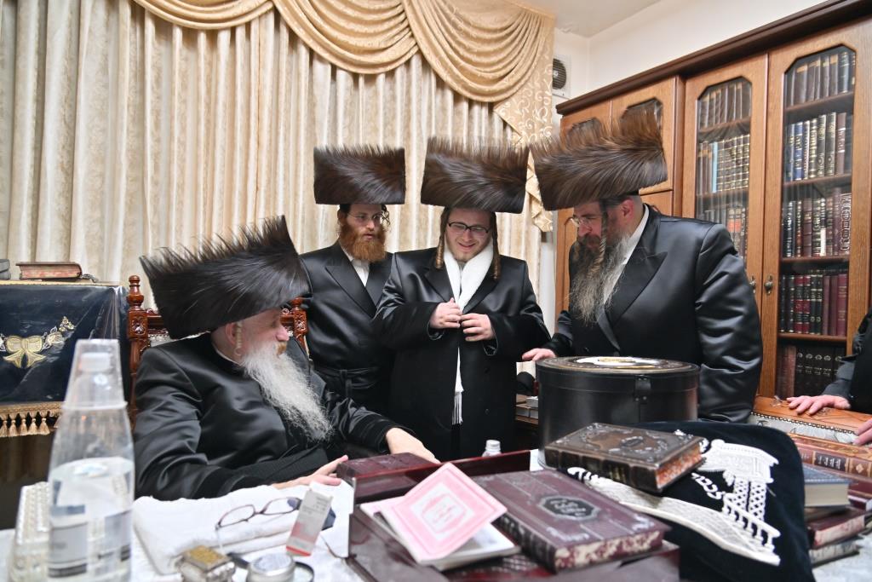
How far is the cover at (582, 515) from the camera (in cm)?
77.0
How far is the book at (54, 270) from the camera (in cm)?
188.0
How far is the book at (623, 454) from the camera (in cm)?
113.1
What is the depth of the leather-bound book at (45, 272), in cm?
188.0
